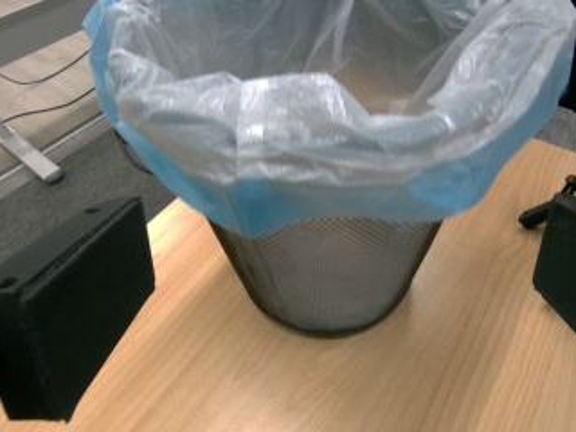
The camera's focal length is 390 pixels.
point (87, 279) depth ... 73 millimetres
distance from camera to point (389, 44) ... 316 millimetres
point (134, 305) camera distance ... 88 millimetres
dist point (175, 166) to point (306, 128) ... 65 millimetres
